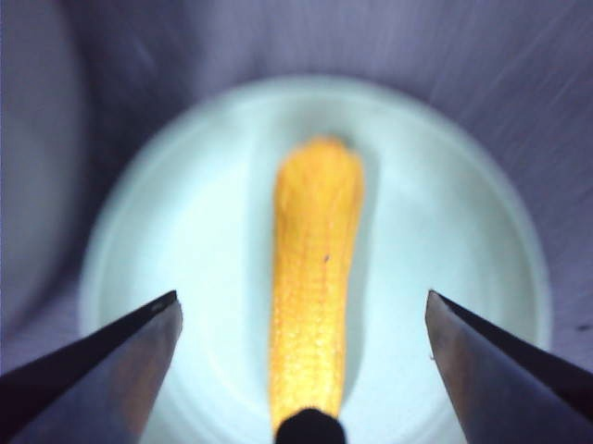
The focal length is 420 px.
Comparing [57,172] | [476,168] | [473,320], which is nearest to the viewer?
[473,320]

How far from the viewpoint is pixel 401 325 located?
0.204 metres

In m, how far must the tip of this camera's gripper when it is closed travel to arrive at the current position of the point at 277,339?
0.049

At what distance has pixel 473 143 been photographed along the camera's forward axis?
0.681 feet

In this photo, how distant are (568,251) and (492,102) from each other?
0.082m

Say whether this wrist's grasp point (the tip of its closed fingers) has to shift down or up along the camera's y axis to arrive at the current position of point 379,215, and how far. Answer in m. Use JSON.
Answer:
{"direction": "up", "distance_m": 0.028}

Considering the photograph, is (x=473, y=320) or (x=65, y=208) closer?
(x=473, y=320)

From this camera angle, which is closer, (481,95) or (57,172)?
(57,172)

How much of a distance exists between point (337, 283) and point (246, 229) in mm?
60

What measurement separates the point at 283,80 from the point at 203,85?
0.133 ft

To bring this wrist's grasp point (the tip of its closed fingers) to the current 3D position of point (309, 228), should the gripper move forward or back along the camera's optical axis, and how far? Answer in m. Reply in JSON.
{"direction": "forward", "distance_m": 0.036}

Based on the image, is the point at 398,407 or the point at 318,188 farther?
the point at 398,407

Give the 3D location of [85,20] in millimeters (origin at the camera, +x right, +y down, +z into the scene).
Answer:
(-111, -102, 214)

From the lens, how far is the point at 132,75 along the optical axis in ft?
0.700

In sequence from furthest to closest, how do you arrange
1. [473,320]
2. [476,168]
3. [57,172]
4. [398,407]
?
[398,407] → [476,168] → [57,172] → [473,320]

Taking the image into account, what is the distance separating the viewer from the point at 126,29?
21.3 centimetres

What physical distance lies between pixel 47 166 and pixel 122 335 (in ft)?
0.292

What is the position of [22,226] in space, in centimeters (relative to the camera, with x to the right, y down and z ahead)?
(-10.1, 0.2, 15.0)

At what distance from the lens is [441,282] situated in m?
0.203

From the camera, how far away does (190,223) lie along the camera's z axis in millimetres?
206

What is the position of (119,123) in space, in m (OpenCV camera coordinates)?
(-0.094, -0.050, 0.214)

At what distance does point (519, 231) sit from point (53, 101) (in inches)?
7.62

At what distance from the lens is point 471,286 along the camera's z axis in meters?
0.200

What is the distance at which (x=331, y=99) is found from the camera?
0.611 ft

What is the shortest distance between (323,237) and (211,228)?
0.216ft

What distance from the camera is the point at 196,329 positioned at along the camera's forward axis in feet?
0.684

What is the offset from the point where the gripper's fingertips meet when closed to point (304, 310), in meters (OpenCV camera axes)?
(0.000, 0.011, 0.037)
